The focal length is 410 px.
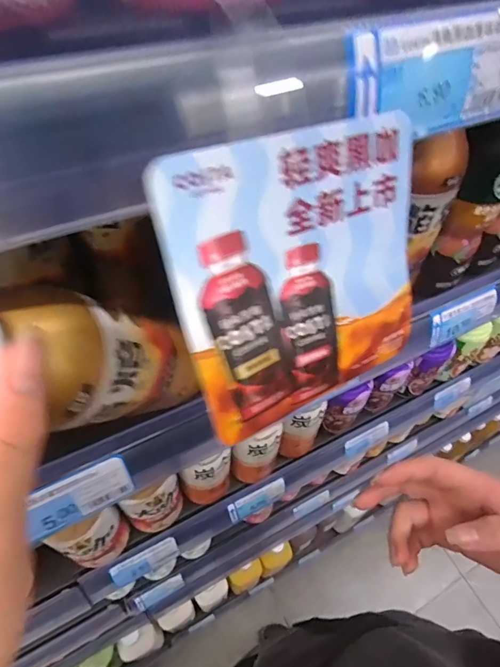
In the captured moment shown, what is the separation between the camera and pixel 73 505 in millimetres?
268

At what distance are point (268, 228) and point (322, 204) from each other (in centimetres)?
1.9

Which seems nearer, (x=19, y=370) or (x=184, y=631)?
(x=19, y=370)

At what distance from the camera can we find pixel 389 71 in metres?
0.140

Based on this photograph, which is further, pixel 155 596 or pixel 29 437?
pixel 155 596

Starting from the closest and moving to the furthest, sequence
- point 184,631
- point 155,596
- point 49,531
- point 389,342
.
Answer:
1. point 389,342
2. point 49,531
3. point 155,596
4. point 184,631

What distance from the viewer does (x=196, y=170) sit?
0.096 m

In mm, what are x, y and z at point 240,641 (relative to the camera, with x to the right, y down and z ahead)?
(-30, 926, 1228)

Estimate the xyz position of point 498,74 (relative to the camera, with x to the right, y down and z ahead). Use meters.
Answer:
(0.098, -0.102, 0.161)

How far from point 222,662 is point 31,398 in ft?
4.647

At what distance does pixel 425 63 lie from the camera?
14.5 cm

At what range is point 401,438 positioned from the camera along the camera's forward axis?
2.731ft

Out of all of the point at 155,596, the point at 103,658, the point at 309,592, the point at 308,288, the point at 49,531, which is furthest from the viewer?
the point at 309,592

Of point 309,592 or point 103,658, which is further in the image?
point 309,592

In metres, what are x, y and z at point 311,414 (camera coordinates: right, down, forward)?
(0.070, 0.092, 0.465)

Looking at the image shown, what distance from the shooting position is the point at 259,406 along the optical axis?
4.96 inches

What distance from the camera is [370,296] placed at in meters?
0.137

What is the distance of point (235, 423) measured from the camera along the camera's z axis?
0.403 ft

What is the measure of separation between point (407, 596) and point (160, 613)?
80.7 centimetres

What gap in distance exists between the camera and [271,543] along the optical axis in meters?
1.051

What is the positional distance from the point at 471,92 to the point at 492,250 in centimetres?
24.2

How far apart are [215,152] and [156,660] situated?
1.424 meters
